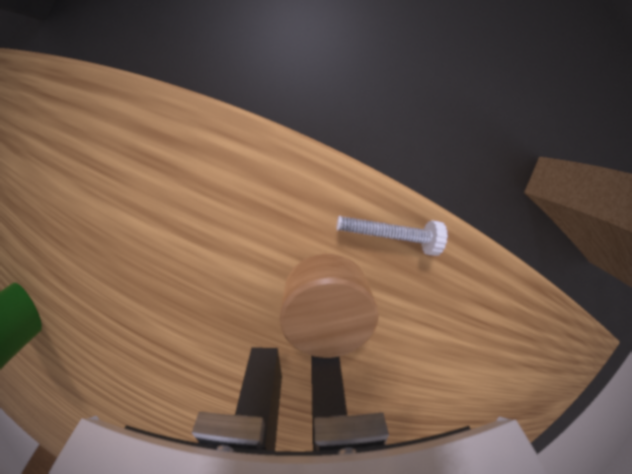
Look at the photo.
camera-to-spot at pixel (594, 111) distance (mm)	703
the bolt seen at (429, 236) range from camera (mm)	105
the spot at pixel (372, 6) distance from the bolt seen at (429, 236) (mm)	924
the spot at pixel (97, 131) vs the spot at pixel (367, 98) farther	spot at pixel (367, 98)
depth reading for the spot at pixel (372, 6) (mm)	637
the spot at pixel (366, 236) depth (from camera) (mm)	115
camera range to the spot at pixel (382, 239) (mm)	115
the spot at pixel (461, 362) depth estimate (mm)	143
